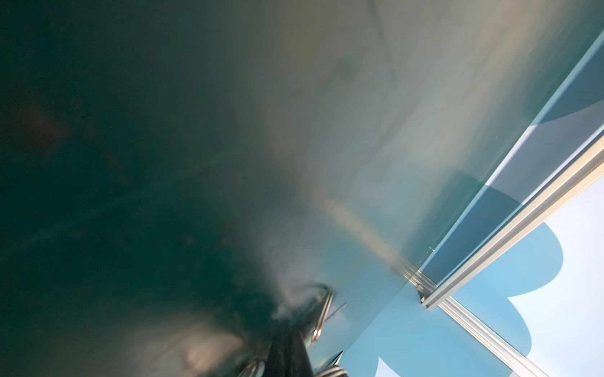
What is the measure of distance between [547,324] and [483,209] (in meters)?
0.290

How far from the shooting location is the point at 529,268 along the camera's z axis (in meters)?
0.506

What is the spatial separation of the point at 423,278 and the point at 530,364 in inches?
11.67

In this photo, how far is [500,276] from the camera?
56.5cm

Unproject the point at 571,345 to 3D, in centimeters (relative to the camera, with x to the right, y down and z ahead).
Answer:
(56.8, 30.9, 53.3)

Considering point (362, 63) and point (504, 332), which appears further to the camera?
point (504, 332)

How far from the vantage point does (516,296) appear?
0.562 metres

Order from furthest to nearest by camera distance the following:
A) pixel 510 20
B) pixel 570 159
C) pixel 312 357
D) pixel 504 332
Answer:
pixel 504 332, pixel 570 159, pixel 312 357, pixel 510 20

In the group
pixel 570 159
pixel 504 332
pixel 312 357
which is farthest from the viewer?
pixel 504 332

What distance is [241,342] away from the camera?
0.079 metres

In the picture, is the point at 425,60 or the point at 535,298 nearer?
the point at 425,60

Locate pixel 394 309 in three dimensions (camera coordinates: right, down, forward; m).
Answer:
(0.274, 0.341, 0.730)

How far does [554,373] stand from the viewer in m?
0.606

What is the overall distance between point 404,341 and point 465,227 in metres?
0.354

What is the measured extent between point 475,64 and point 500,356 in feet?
2.888

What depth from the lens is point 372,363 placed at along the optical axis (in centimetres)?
66.1

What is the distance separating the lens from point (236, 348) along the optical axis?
8.0 cm

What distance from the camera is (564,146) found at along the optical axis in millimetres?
370

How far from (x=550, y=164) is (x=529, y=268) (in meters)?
0.230

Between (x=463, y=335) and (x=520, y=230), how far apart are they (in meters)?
0.436

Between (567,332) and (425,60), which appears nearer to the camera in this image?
(425,60)

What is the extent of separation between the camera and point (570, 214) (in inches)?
16.14

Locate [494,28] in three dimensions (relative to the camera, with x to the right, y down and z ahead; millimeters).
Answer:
(52, -41, 73)
